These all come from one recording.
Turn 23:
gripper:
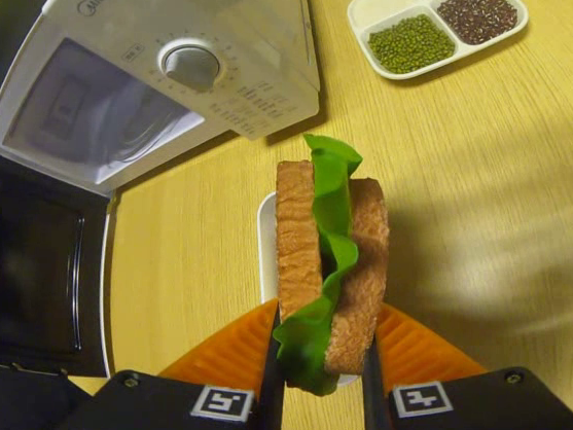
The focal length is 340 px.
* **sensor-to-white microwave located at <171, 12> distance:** 0.150 meters
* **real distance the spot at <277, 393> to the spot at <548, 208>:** 0.186 meters
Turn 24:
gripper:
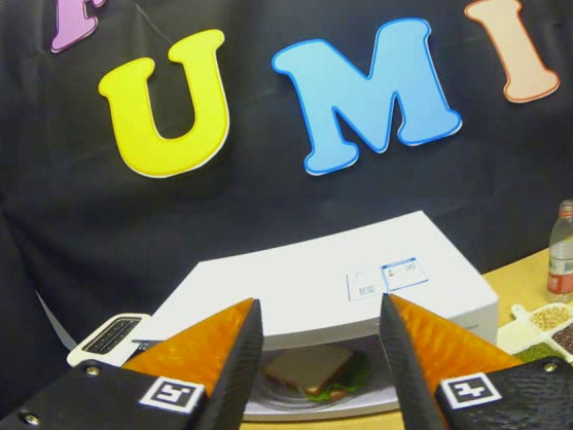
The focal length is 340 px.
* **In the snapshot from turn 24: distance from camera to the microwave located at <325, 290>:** 0.381 meters
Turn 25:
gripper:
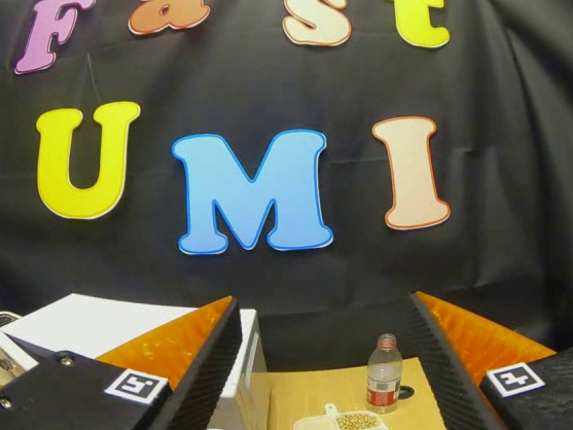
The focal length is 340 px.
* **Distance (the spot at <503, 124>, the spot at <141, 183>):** 0.917 meters
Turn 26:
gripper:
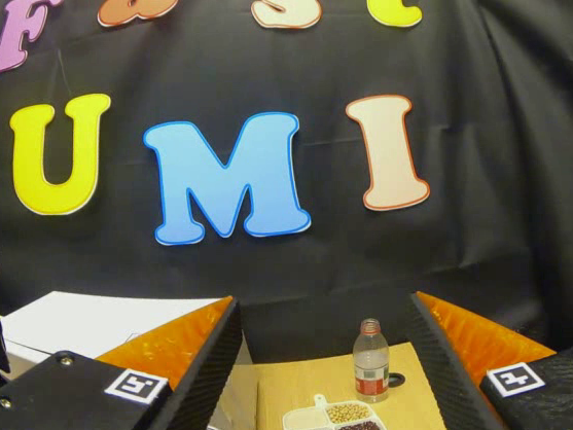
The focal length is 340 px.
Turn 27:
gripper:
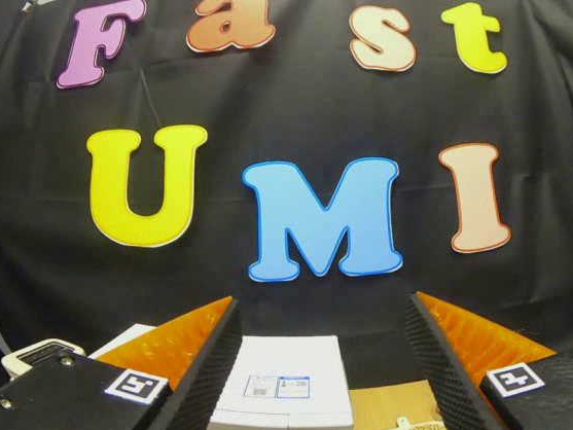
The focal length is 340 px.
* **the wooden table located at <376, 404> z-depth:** 0.604 meters
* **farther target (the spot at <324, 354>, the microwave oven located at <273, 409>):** the spot at <324, 354>
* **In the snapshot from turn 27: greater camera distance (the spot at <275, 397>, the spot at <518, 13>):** the spot at <518, 13>
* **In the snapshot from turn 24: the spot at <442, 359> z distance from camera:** 0.090 meters
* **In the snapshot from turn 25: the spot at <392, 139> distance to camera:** 0.729 meters
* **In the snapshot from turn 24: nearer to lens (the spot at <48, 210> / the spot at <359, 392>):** the spot at <359, 392>
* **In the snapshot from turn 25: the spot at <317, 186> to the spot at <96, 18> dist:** 0.811 meters
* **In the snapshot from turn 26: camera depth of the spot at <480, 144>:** 0.699 meters
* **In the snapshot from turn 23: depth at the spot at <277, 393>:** 0.088 meters
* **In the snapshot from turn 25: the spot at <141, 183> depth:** 0.702 meters
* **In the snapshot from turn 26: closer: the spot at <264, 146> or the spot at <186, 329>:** the spot at <186, 329>
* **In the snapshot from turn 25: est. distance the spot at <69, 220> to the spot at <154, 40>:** 0.545 meters
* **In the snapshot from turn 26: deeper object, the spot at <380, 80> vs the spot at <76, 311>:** the spot at <380, 80>
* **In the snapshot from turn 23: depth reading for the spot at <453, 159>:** 0.200 meters
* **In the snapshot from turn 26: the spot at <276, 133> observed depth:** 0.706 meters
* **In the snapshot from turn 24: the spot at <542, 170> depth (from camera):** 0.577 meters
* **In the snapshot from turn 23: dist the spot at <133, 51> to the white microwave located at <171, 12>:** 0.044 meters
